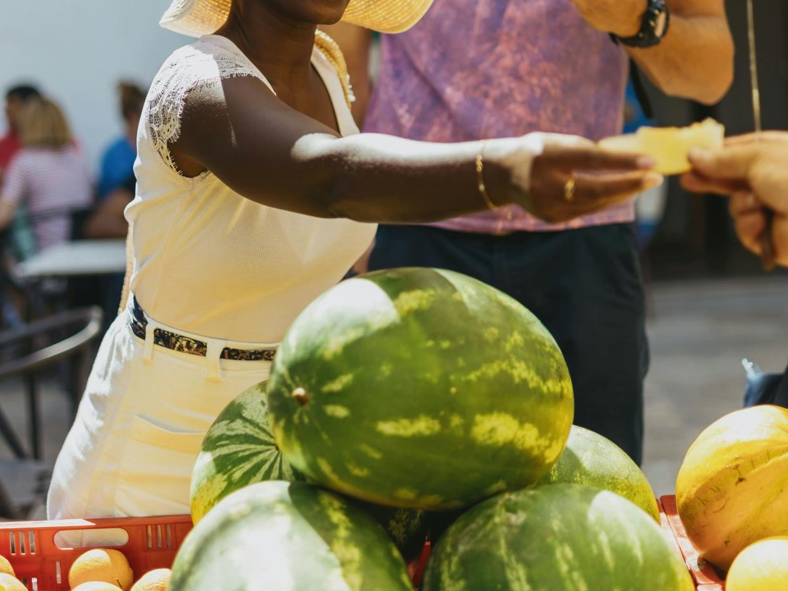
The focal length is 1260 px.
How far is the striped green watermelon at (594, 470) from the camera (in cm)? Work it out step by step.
Edge pixels: (542, 480), (659, 521)
Actual span ≈ 14.6 cm
Span in the image = √((659 - 542)² + (521 - 480)²) = 124 px
Depth = focal length · actual span / span in the image = 1260 · 14.6 / 124 = 148.4 cm
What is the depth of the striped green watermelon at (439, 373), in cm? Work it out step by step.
Edge pixels: (266, 394), (574, 394)
Actual span ≈ 30.5 cm
Span in the image = 574 - 266 = 308 px
Depth = focal length · actual span / span in the image = 1260 · 30.5 / 308 = 124.8 cm
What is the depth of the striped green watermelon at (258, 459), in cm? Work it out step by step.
Edge pixels: (191, 475), (428, 517)
Actual span ≈ 28.1 cm
Span in the image = √((428 - 191)² + (517 - 475)²) = 241 px
Depth = focal length · actual span / span in the image = 1260 · 28.1 / 241 = 146.9 cm
